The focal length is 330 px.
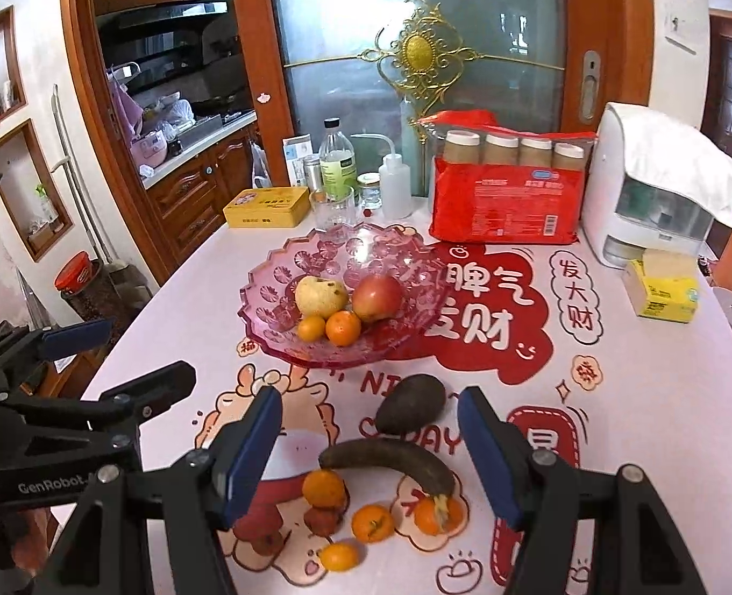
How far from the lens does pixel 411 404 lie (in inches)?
12.34

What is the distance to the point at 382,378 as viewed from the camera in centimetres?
39.2

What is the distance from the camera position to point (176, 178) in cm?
128.6

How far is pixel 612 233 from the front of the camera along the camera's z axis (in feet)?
1.438

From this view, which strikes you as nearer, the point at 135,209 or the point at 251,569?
the point at 251,569

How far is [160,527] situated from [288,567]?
0.165m

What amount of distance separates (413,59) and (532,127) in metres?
0.281

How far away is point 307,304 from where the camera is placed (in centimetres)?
42.7

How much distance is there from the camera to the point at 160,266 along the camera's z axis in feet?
4.052

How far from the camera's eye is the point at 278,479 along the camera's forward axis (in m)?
0.306

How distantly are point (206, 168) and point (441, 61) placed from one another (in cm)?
137.7

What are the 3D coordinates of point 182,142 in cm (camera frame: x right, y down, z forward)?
(-90.2, -76.3, 130.2)

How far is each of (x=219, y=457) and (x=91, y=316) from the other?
5.003ft

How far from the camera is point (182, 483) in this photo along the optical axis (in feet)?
0.199

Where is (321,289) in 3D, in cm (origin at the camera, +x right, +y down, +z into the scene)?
(-5.7, -1.0, 42.6)

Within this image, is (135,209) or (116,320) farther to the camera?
(116,320)

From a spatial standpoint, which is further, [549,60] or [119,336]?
[119,336]

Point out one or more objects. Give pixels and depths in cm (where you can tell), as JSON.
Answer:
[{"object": "avocado", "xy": [412, 403], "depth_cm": 31.4}, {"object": "pink glass bowl", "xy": [272, 279]}, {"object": "pear", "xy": [319, 294], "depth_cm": 42.4}, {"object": "apple", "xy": [377, 298], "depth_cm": 41.3}, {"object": "blackened banana", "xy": [390, 465], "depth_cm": 29.0}]
